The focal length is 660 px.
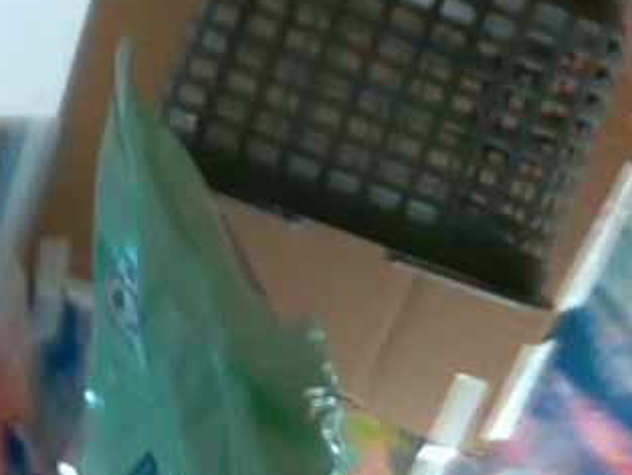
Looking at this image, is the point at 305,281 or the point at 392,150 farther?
the point at 305,281

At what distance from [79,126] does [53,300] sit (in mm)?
307

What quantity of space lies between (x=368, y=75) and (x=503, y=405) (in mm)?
694

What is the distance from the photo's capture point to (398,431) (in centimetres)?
108.1

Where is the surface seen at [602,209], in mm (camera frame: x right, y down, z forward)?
(407, -38, 991)

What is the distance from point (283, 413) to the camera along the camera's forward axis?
0.081 meters

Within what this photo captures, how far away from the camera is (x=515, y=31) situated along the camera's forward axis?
1.825 ft

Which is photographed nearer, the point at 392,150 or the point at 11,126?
the point at 392,150

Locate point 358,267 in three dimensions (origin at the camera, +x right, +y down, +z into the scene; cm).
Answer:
(6.3, 4.9, 103.6)

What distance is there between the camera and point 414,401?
3.492 ft

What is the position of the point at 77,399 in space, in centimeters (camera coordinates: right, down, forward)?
(-42.9, 29.1, 112.6)

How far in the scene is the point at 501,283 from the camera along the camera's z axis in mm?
580

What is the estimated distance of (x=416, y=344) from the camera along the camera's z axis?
104.8cm

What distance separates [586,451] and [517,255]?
62.6cm

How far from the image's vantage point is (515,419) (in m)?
1.058

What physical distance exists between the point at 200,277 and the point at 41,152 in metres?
1.042

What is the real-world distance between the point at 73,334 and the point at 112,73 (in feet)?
1.470

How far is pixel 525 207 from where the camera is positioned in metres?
0.579

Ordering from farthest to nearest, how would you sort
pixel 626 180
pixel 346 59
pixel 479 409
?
1. pixel 479 409
2. pixel 626 180
3. pixel 346 59

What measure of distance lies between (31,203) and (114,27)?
31.8cm

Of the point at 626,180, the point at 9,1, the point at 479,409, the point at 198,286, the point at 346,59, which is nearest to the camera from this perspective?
the point at 198,286

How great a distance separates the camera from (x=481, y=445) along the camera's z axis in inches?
42.01

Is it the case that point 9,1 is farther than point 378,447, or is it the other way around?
point 378,447
